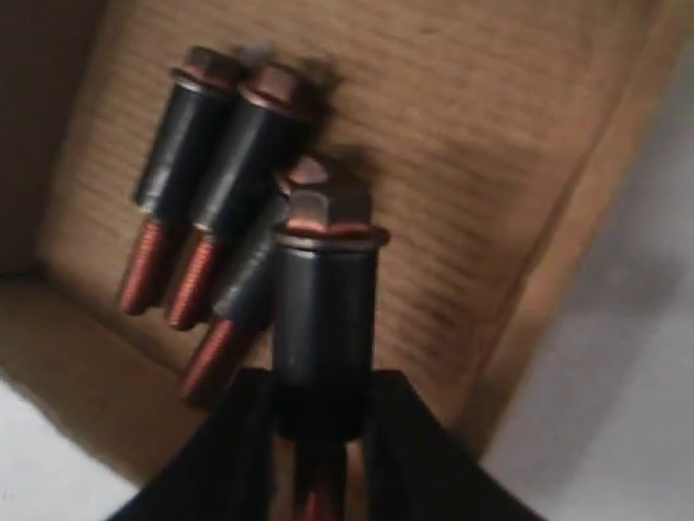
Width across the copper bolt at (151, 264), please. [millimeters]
11 mm.
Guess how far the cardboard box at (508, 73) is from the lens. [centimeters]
14 cm.
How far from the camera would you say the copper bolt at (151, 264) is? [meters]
0.17 m.
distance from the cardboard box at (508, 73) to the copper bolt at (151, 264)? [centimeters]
10 cm.
